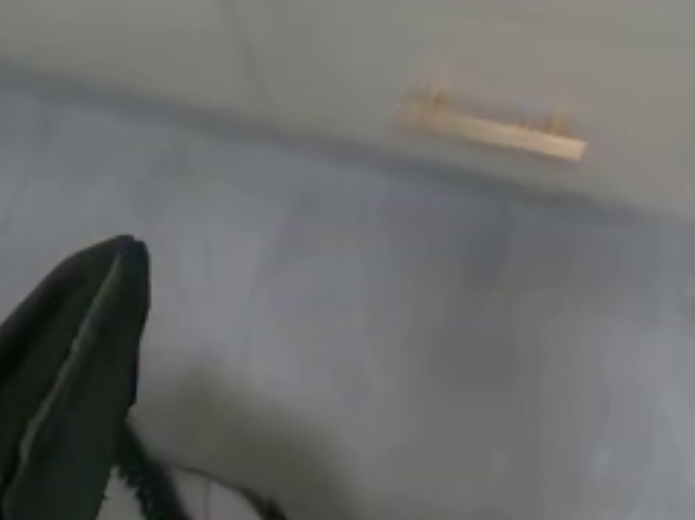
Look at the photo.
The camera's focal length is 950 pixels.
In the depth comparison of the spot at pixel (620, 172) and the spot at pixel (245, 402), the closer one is the spot at pixel (620, 172).
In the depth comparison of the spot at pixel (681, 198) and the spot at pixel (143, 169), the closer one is the spot at pixel (681, 198).
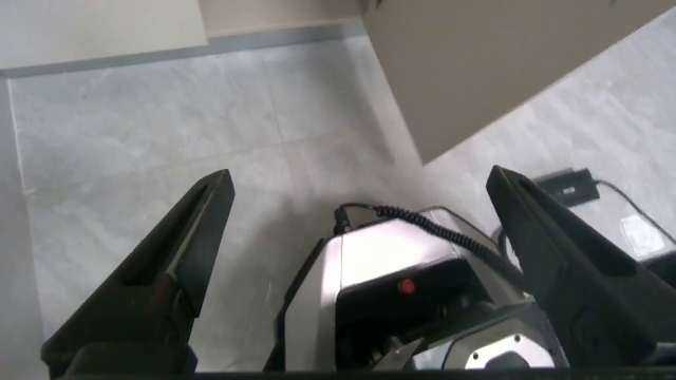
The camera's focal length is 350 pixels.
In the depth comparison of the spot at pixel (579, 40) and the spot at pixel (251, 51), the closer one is the spot at pixel (579, 40).
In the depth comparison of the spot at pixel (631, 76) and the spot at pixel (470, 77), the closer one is the spot at pixel (470, 77).
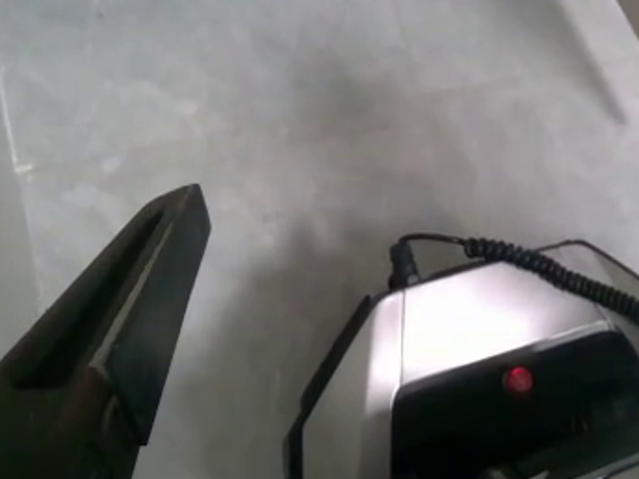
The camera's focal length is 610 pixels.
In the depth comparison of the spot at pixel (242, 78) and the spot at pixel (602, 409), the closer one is the spot at pixel (602, 409).
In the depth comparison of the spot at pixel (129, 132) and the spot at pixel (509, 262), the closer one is the spot at pixel (509, 262).
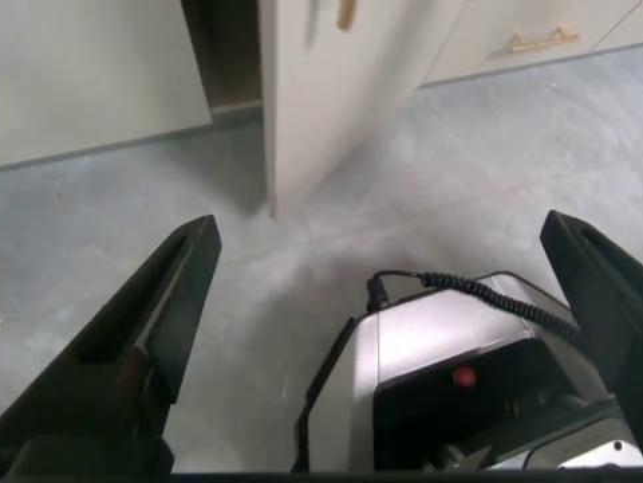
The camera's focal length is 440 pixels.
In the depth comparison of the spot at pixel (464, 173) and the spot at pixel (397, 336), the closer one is the spot at pixel (397, 336).
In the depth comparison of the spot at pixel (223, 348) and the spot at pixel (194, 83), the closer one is the spot at pixel (194, 83).
